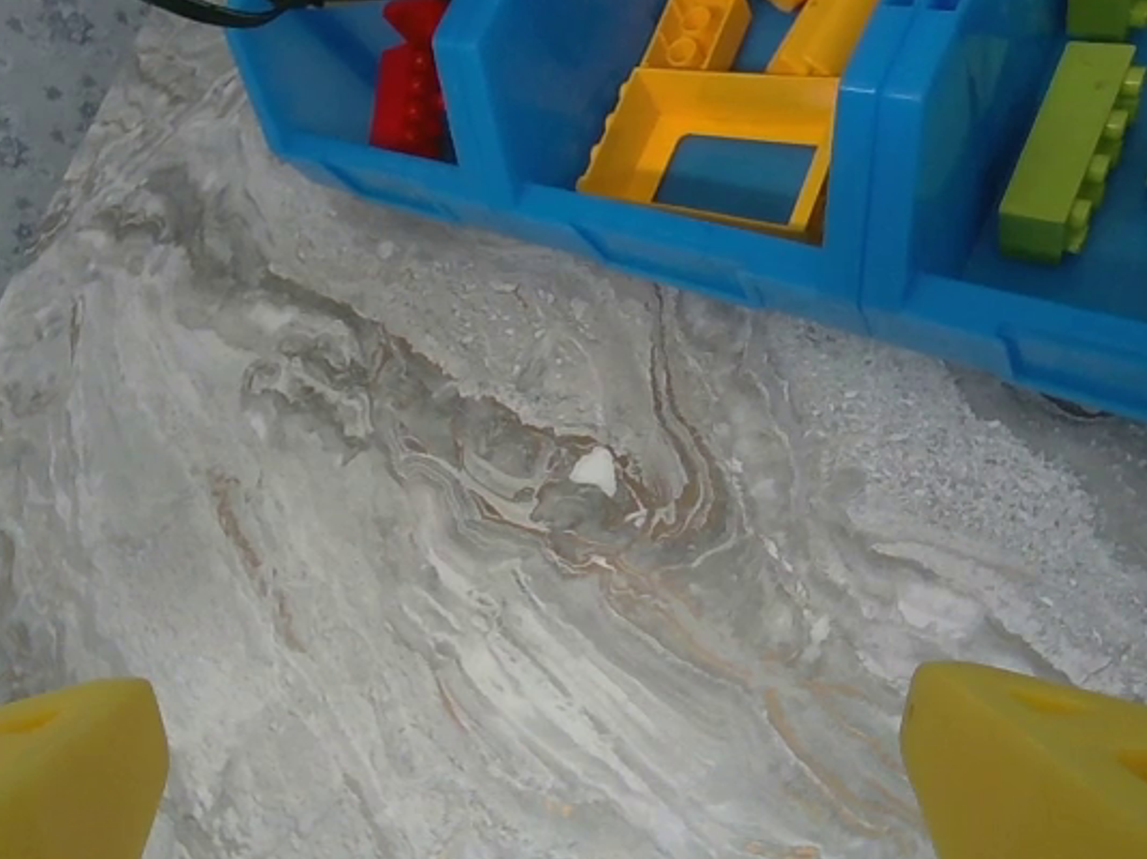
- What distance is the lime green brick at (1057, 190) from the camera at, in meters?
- Maybe 0.257 meters.
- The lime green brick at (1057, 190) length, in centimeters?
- I make the lime green brick at (1057, 190) about 7.0 centimeters.
